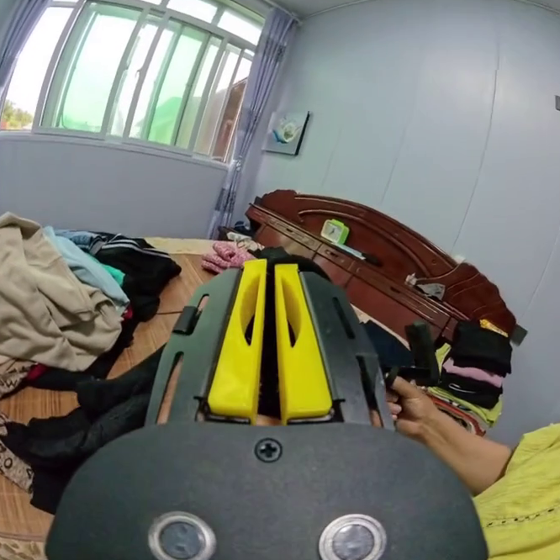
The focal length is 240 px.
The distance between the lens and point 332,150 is 197 cm.
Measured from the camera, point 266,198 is 260 cm away.
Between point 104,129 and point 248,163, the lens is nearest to point 104,129.
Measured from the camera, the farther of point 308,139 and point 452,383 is point 308,139.
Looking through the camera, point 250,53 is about 210 cm away.
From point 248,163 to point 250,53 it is 151 cm.
